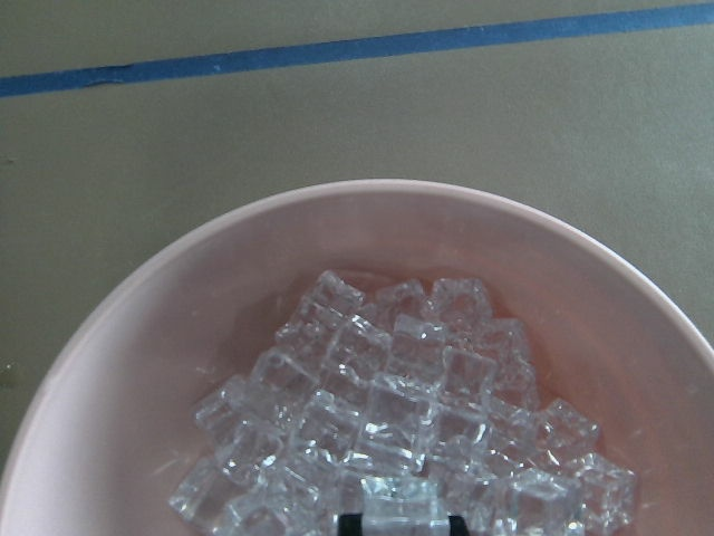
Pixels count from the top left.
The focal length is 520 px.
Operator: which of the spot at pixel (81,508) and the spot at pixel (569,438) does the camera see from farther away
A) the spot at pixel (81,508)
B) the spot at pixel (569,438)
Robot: B
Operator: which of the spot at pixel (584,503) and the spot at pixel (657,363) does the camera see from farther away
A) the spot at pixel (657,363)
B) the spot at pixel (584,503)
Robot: B
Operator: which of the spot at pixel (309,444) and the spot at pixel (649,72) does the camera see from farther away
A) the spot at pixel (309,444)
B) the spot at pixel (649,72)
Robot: B
